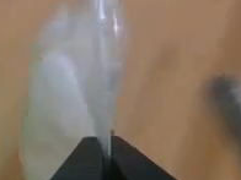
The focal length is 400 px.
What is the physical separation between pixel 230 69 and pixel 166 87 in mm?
63

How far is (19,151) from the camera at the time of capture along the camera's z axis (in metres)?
0.277

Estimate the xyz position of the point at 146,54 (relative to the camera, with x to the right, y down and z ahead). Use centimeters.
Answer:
(2.0, -2.9, 33.0)

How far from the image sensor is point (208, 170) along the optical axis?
0.326 meters

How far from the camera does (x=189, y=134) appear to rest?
327 mm

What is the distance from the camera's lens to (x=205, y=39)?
0.352 m

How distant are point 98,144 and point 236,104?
0.268m

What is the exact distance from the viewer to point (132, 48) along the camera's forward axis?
32.6 cm

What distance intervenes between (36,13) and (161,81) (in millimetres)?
114

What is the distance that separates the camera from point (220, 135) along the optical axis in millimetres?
337

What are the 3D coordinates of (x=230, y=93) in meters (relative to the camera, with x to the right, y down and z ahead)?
(0.090, 0.003, 0.348)

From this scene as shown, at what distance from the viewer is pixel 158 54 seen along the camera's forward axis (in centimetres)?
33.3

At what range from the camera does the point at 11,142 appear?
10.91 inches

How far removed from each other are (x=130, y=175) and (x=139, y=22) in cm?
26.4
